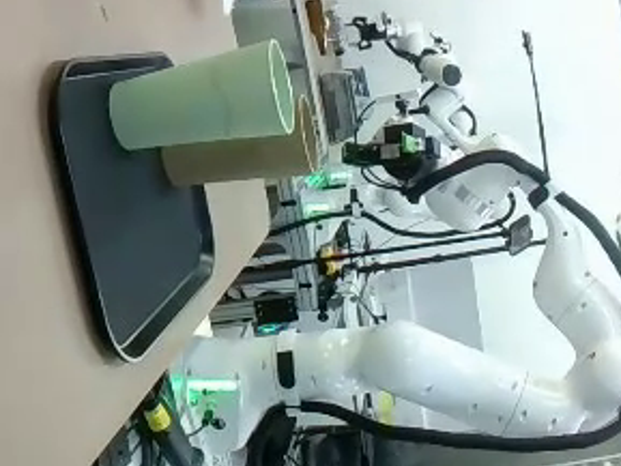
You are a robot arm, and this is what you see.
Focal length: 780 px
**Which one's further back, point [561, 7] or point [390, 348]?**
Point [561, 7]

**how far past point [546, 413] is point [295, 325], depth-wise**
About 1.536 m

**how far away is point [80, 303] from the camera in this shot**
About 0.588 m

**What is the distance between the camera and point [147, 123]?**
About 0.681 m

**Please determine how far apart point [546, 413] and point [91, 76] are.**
About 0.823 m

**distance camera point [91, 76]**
About 0.641 m

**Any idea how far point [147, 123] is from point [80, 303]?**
About 0.184 m

